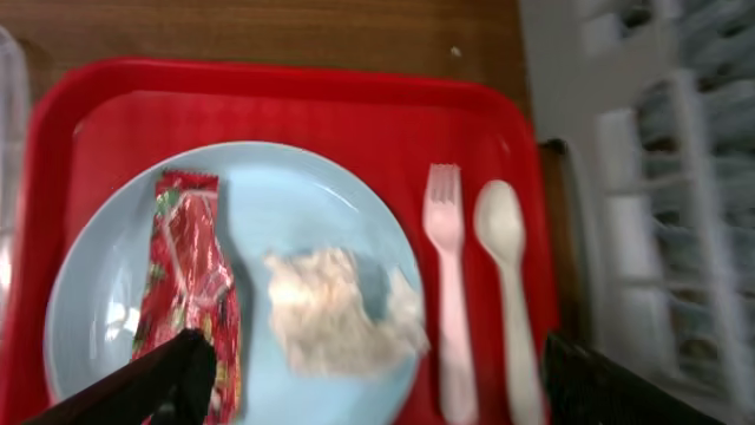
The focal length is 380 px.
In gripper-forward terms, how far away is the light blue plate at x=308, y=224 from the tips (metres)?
0.133 meters
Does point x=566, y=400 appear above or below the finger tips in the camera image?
below
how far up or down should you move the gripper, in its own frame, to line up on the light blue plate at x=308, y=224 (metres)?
down by 0.035 meters
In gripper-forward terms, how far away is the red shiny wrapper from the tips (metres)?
0.093 meters
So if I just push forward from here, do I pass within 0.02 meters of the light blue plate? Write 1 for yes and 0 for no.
0
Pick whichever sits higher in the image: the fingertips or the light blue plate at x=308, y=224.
the light blue plate at x=308, y=224
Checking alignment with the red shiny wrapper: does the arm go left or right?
left
